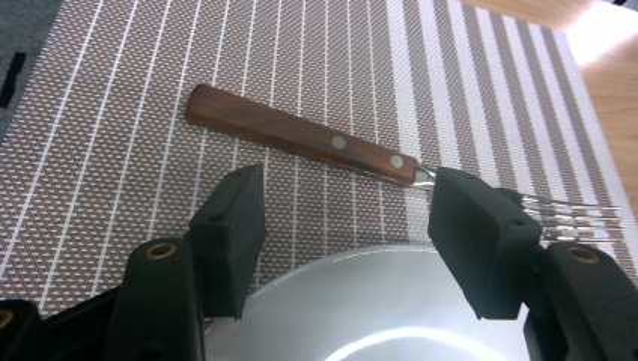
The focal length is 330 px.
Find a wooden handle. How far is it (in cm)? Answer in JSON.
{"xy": [221, 112], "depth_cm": 12.7}
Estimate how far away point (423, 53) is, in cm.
18.6
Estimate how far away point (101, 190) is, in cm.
11.5
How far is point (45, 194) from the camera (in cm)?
11.0
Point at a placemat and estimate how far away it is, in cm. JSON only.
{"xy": [446, 80], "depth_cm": 18.3}
